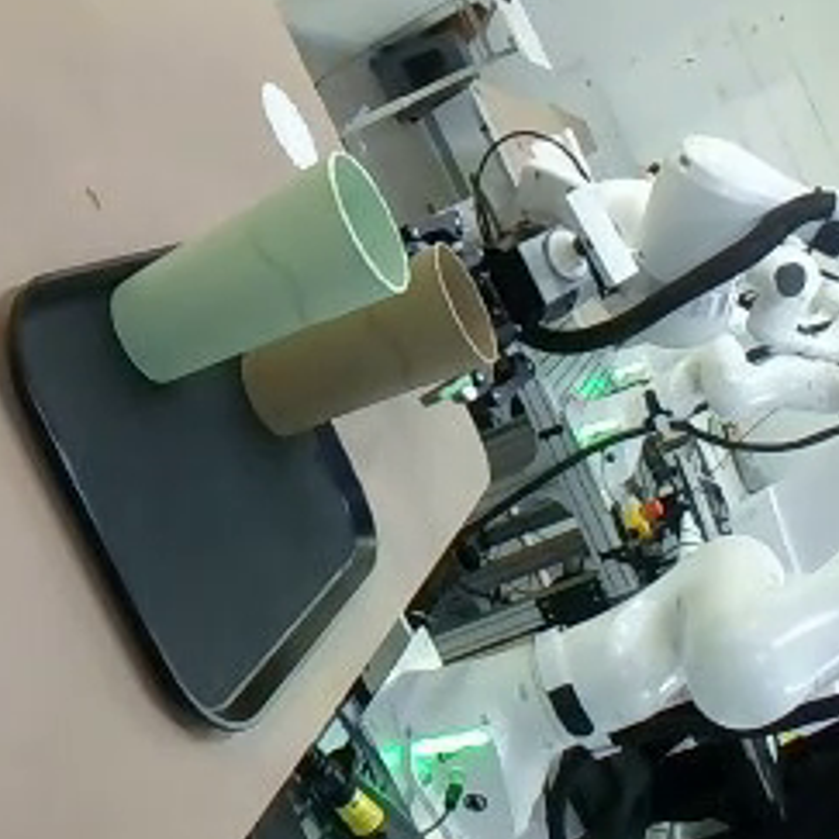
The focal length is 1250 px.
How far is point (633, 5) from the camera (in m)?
5.054
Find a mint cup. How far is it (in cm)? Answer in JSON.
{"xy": [315, 253], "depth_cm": 64.6}
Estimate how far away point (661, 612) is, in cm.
113.3
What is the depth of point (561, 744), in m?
1.177
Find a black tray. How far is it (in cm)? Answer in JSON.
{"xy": [233, 529], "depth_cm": 74.8}
